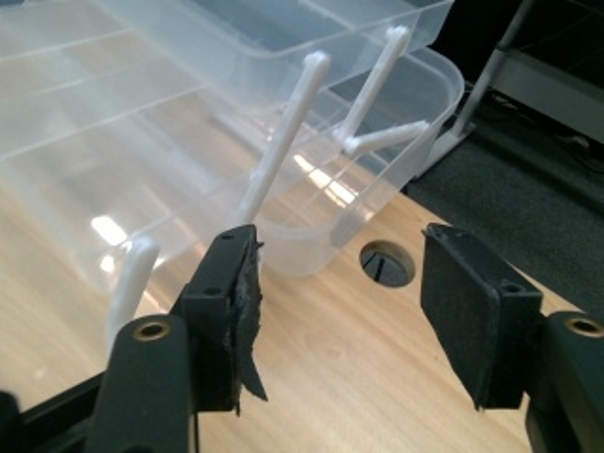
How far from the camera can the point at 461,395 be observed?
283 mm

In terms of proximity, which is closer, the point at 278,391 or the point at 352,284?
the point at 278,391

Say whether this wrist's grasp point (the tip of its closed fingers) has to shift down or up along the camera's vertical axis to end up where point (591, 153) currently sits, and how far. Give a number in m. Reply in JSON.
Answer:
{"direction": "up", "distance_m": 0.308}

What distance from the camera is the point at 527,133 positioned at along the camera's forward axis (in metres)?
1.747

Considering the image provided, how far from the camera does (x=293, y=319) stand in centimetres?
30.0

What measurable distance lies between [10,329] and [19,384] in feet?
0.128

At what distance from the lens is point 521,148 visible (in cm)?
166.6

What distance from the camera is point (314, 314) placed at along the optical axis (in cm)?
30.6

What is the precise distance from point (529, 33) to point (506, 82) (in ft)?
0.596

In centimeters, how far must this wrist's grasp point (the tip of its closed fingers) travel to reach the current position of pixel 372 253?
25.0

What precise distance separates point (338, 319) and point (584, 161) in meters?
1.819

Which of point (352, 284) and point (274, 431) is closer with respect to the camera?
point (274, 431)

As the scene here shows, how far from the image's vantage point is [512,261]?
126.4 cm

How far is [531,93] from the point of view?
138.0cm

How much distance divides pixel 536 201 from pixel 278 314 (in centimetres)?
146.0

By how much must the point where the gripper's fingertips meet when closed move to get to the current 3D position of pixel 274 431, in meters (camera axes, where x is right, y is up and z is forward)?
(-0.027, -0.118, 0.137)

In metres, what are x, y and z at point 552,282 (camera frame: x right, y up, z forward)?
(0.762, -0.170, 1.234)

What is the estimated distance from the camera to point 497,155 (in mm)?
1609

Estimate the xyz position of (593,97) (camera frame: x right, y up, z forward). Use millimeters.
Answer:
(921, 408, 1274)

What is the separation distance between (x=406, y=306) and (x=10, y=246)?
0.301 m

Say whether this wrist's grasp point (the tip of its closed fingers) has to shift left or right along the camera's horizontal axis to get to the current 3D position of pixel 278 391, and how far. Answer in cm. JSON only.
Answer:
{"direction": "left", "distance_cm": 2.5}

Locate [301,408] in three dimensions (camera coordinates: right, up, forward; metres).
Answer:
(0.000, -0.116, 0.261)

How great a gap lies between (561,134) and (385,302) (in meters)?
1.790

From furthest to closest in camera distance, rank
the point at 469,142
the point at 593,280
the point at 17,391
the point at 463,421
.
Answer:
the point at 469,142, the point at 593,280, the point at 463,421, the point at 17,391

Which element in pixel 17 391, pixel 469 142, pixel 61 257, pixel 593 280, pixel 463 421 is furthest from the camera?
pixel 469 142

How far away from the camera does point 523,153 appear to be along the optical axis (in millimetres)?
1641
